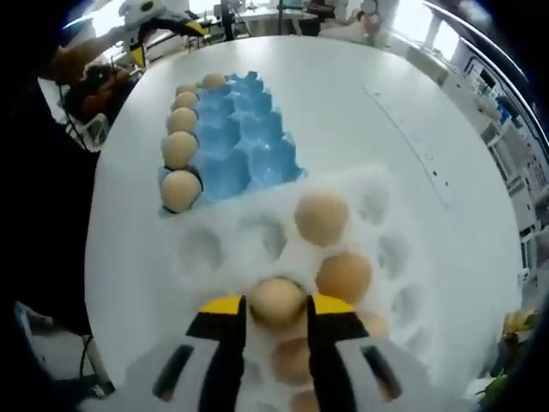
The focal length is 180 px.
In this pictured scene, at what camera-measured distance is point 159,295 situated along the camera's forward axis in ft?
0.513

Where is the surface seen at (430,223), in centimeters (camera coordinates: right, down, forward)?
(20.4, 1.7, 17.5)

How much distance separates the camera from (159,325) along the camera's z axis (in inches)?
5.19

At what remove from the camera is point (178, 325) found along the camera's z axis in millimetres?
133

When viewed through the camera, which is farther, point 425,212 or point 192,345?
point 425,212

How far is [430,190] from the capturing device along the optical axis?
8.25 inches

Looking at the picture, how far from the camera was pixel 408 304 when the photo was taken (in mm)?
121

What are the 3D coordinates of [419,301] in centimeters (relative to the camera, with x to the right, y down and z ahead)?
(14.0, 8.9, 11.9)

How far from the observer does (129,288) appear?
161 millimetres

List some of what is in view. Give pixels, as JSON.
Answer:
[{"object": "blue egg tray", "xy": [244, 137]}, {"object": "white tray", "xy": [232, 249]}]

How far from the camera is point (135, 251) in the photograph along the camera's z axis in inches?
7.95

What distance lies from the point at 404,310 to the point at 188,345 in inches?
6.85

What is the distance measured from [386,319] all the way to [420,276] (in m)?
0.062

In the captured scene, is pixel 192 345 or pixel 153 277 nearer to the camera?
pixel 192 345

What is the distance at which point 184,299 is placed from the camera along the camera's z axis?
0.500 feet

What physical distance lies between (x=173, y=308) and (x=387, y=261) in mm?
249
